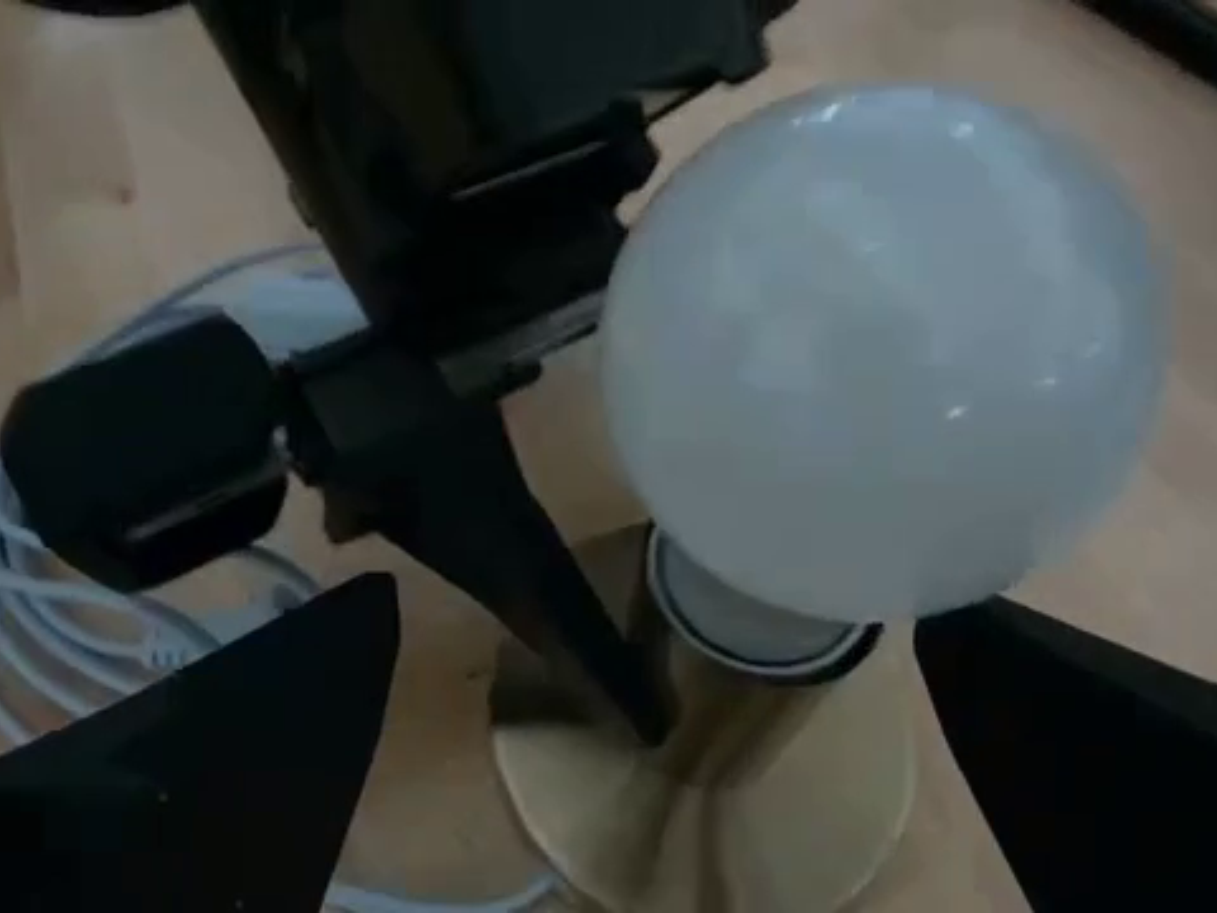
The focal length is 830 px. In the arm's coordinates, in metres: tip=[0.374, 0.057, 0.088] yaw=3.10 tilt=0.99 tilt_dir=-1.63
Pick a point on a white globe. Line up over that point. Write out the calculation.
White globe: pixel (886, 320)
Spot straight below the gripper: (622, 736)
Offset right in the image: about 0.016 m
Offset up in the image: about 0.004 m
Image right, in the arm's axes = (cos(yaw), sin(yaw)) = (cos(3.10), sin(3.10)) = (-0.999, 0.042)
Image up, in the arm's axes = (-sin(yaw), cos(yaw)) = (-0.042, -0.999)
Move = offset right * image right + offset up * image up = 0.016 * (-0.999, 0.042) + 0.004 * (-0.042, -0.999) = (-0.016, -0.003) m
Goal = tip + move = (0.374, 0.057) + (-0.016, -0.003) = (0.358, 0.054) m
Length of the move = sqrt((-0.016)^2 + (-0.003)^2) = 0.016 m
Lined up to begin with (within 0.02 m)? 0.016 < 0.02, so yes
